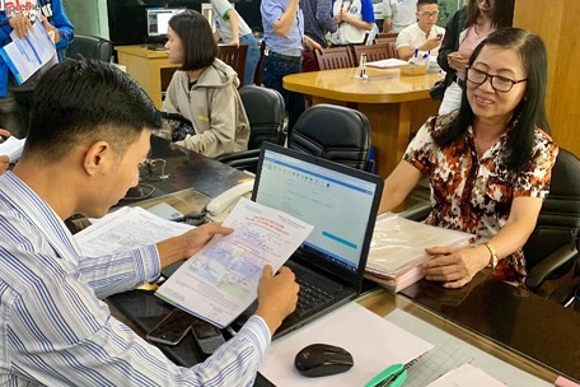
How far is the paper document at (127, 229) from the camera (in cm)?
152.7
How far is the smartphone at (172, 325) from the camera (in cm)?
111.9
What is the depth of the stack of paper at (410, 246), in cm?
138.3
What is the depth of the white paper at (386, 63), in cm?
446.3
